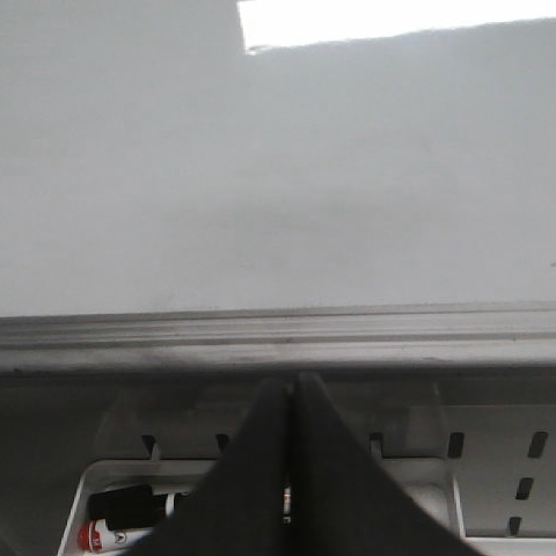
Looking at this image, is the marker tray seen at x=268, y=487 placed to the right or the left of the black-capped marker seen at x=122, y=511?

right

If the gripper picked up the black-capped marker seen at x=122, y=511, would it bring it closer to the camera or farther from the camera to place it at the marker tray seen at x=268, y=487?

closer

